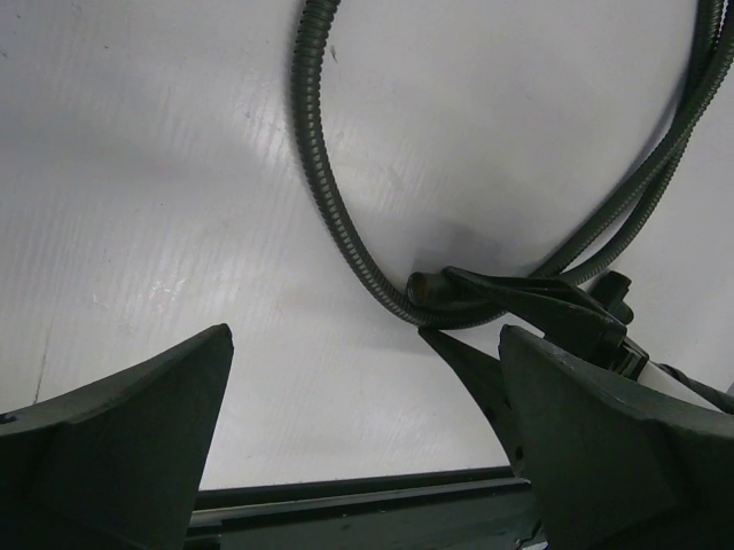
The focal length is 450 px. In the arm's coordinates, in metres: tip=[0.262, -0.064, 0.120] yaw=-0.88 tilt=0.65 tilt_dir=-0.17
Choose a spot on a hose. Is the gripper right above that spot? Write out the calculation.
Hose: at (712, 48)
Spot straight below the gripper: (265, 233)
Offset right in the picture ~ 0.334 m
Offset up in the picture ~ 0.084 m
Picture right, in the arm's axes = (cos(yaw), sin(yaw)) = (cos(-0.88), sin(-0.88)) = (0.637, -0.771)
Picture up, in the arm's axes = (-sin(yaw), cos(yaw)) = (0.771, 0.637)
Move = offset right * picture right + offset up * picture up = 0.334 * (0.637, -0.771) + 0.084 * (0.771, 0.637) = (0.278, -0.204) m
Target = tip + move = (0.262, -0.064) + (0.278, -0.204) = (0.540, -0.268) m
Length of the move = sqrt(0.278**2 + (-0.204)**2) = 0.345 m
Lined up (within 0.02 m)? 0.345 >= 0.02, so no
